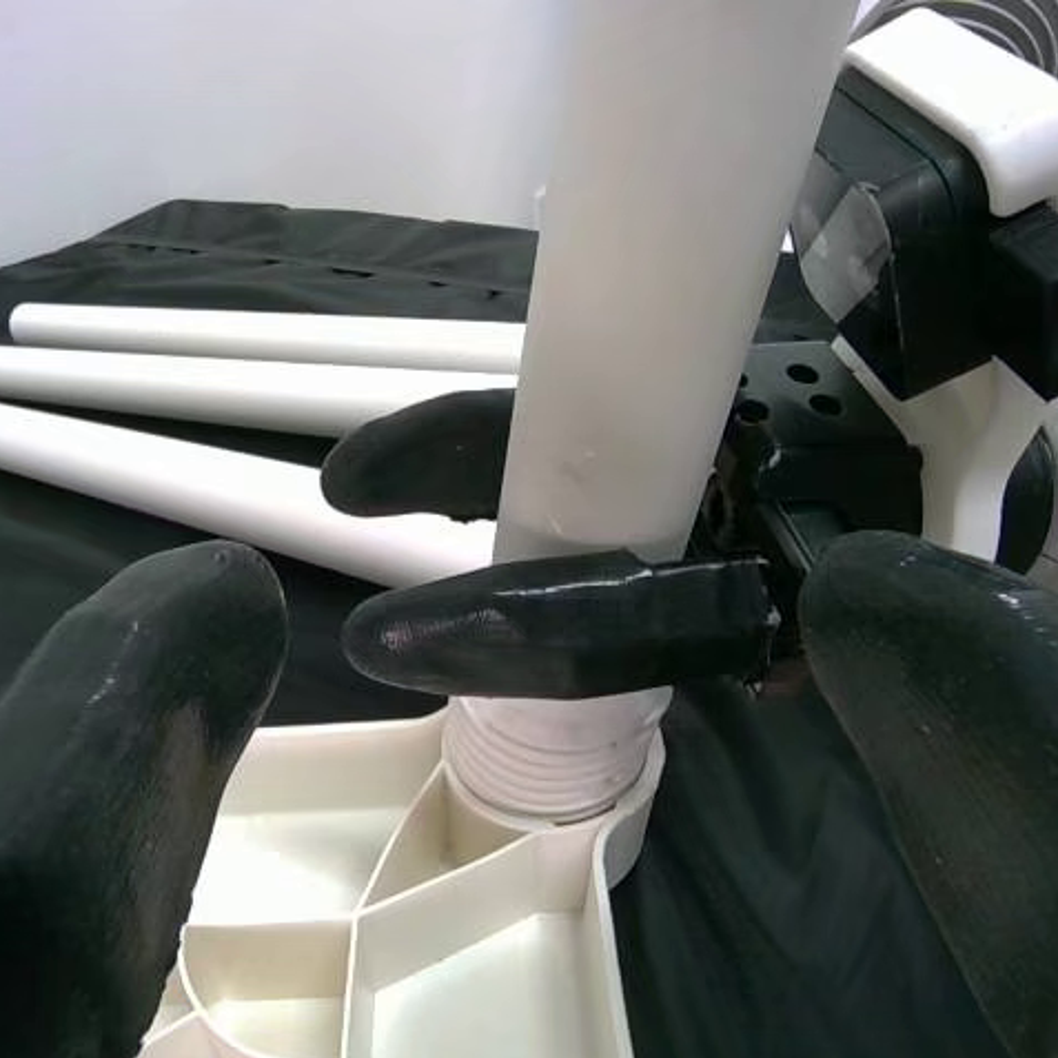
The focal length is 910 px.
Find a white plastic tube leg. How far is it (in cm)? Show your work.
Pixel: (267, 504)
Opposite edges: (159, 515), (181, 442)
Size in the image = √((181 − 159)² + (515 − 442)²) = 76 px
True size ≈ 3.4 cm
Depth = focal length × true size ÷ size in the image = 910 × 3.4 ÷ 76 = 40.7 cm
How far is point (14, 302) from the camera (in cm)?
59.8
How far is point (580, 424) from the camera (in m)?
0.150
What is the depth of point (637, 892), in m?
0.265
